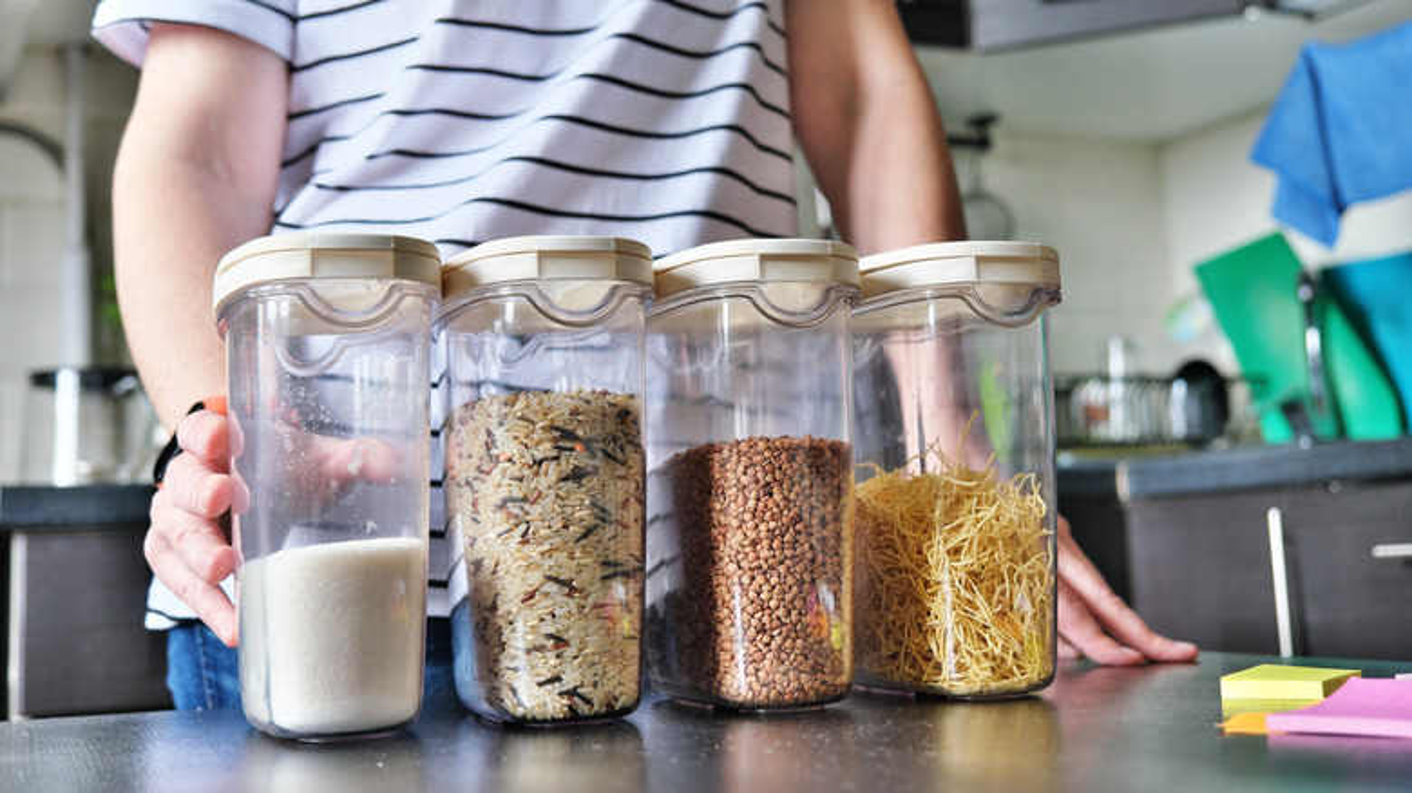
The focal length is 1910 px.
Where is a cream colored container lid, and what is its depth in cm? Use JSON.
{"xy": [324, 261], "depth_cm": 85.7}
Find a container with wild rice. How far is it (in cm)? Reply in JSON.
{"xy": [547, 473], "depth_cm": 86.8}
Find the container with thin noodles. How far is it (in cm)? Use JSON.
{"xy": [954, 471], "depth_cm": 96.7}
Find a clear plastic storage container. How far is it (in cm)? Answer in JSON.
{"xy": [332, 477], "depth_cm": 86.2}
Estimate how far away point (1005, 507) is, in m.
0.961
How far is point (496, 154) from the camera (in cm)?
115.3
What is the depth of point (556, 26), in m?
1.198
